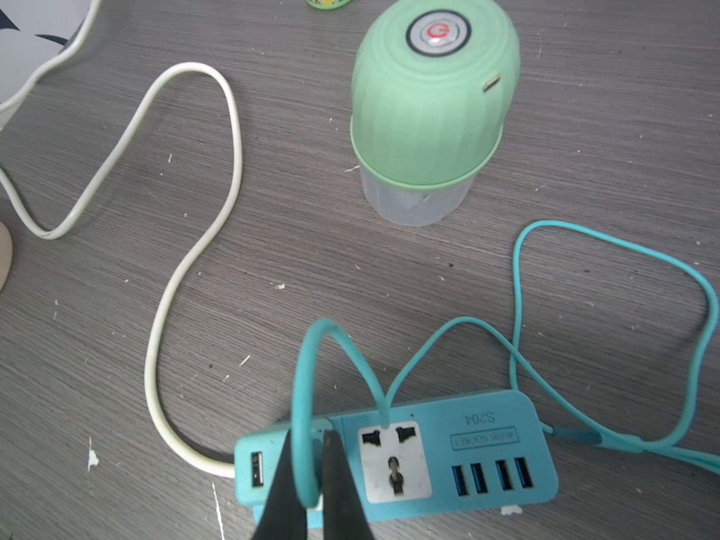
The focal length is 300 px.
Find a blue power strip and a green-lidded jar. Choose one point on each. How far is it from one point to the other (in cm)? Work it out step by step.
Blue power strip: at (467, 445), depth: about 15.7 cm
Green-lidded jar: at (437, 62), depth: about 13.5 cm
Offset in the image plane: about 17.3 cm
Depth offset = 15.7 - 13.5 = 2.2 cm
Distance = sqrt(offset in the image plane^2 + depth offset^2) = sqrt(17.3^2 + 2.2^2) = 17.4 cm
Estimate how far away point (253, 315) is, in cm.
23.1
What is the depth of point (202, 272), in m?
0.250
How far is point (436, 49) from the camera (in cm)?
13.7
